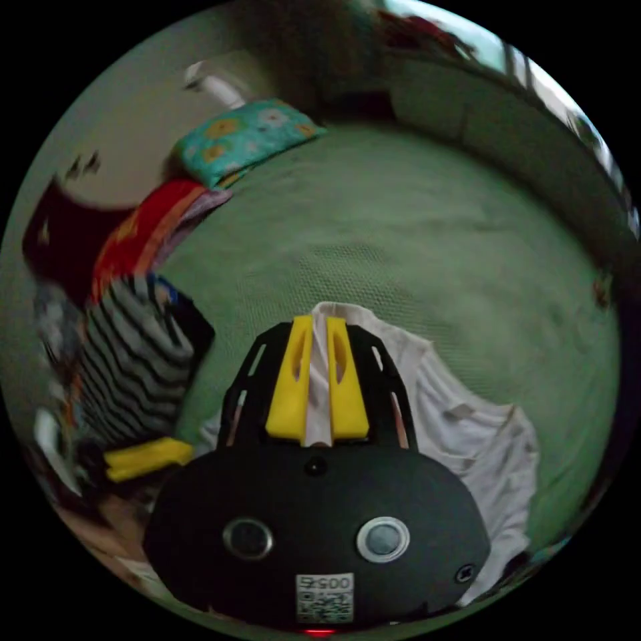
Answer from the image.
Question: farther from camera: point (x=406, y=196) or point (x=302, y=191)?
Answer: Point (x=302, y=191)

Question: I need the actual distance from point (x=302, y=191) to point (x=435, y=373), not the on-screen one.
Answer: 58.1 cm

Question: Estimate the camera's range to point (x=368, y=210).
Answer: 40.7 cm

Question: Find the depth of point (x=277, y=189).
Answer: 51.1 cm

